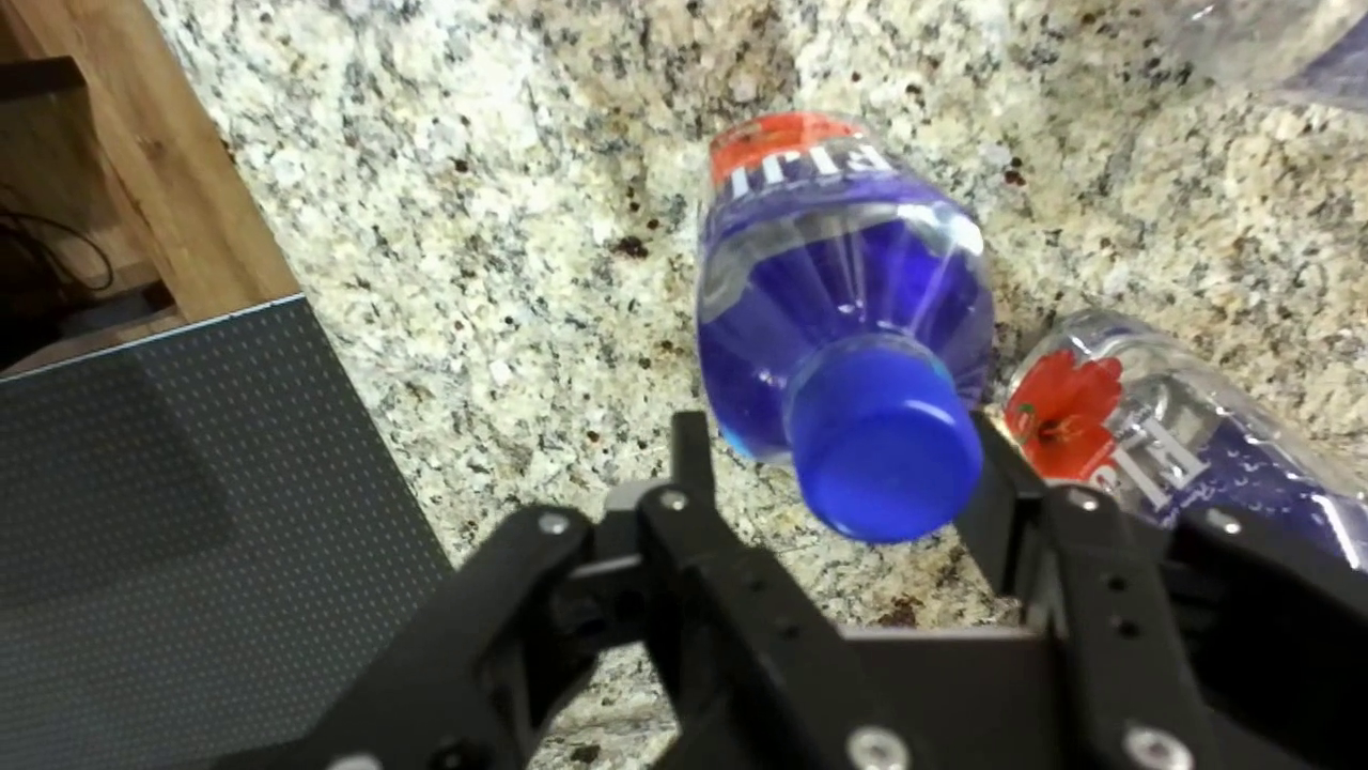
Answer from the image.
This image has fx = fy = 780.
**Is the cap @ (881, 426) more than 7 cm in width? Write 1 for yes and 0 for no.**
0

**Report the depth value at the red flower @ (1066, 397). Give it in cm.**
27.3 cm

**what is distance between the red flower @ (1066, 397) and the FIJI-labelled bottle @ (1285, 46)
Give it in cm.**
12.9 cm

